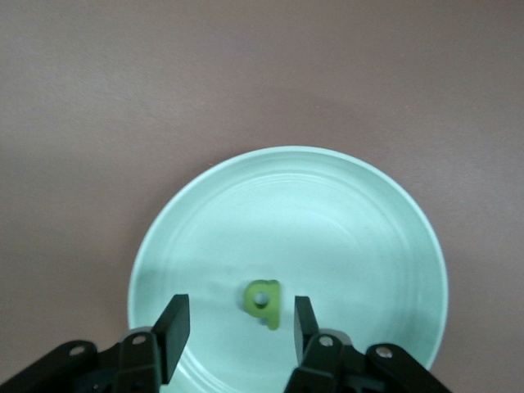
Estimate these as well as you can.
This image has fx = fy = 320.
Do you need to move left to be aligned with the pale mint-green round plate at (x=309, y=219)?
no
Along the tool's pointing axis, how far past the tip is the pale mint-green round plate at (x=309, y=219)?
roughly 2.1 inches
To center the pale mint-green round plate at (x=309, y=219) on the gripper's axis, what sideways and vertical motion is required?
1.7 inches to the right, then 1.6 inches up
